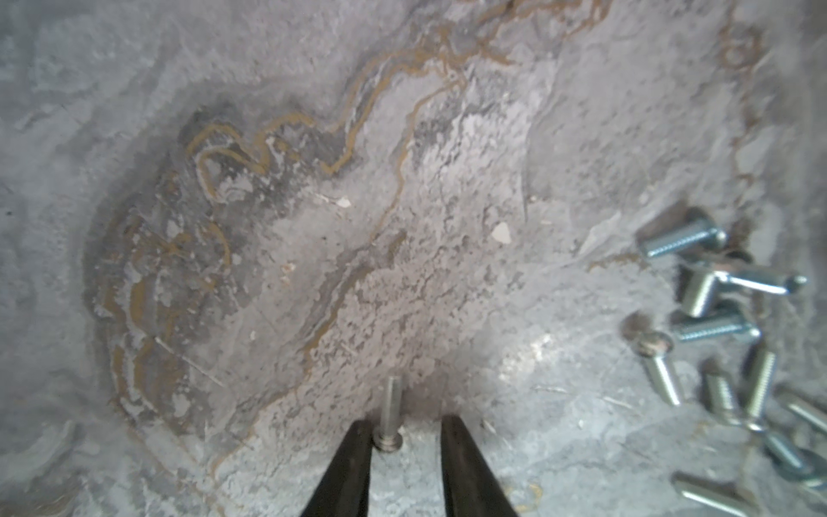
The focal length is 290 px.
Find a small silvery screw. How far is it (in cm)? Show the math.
Location: (653, 347)
Edges: (651, 331), (664, 401)
Size in the image = √((664 - 651)² + (401 - 331)²) = 71 px
True size ≈ 2.1 cm
Distance from the camera = focal length · true size / size in the image = 290 · 2.1 / 71 = 8.6 cm
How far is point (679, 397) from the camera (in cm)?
8.4
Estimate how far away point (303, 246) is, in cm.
8.0
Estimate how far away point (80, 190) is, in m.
0.080
